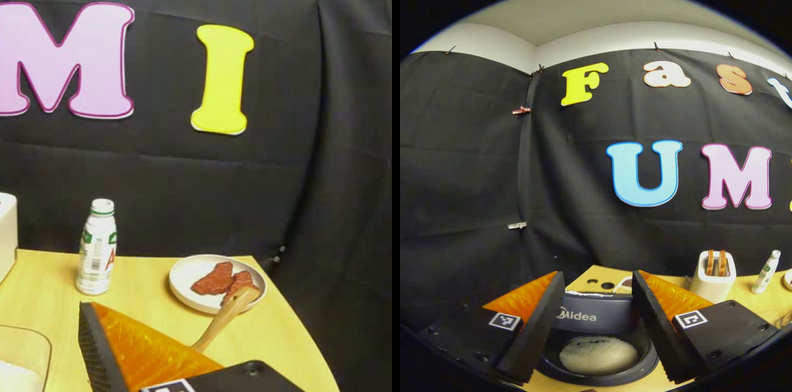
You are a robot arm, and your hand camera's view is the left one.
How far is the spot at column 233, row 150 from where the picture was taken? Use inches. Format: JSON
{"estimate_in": 34.9}
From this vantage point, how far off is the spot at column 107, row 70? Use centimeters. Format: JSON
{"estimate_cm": 69.7}
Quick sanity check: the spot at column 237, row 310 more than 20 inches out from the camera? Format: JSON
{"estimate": false}
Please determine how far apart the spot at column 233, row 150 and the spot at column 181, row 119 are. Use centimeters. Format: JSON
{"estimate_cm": 17.8}
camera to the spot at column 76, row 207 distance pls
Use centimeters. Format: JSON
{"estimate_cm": 76.7}
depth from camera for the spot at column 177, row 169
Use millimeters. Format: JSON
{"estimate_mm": 837}
